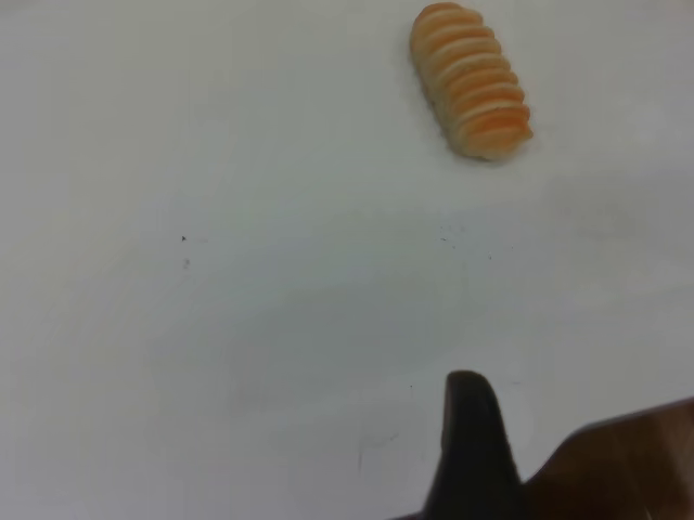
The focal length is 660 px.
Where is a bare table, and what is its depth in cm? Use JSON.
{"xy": [272, 325], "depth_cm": 45.9}
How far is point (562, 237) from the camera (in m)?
0.474
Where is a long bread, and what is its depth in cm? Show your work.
Pixel: (470, 78)
Endpoints: (427, 101), (507, 62)
Apparent size = √((507 − 427)² + (101 − 62)²) = 89 px
Physical size ≈ 6.7 cm
Depth = focal length × physical size ÷ apparent size = 660 × 6.7 ÷ 89 = 49.7 cm
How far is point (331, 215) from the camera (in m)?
0.496
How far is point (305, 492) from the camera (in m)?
0.407
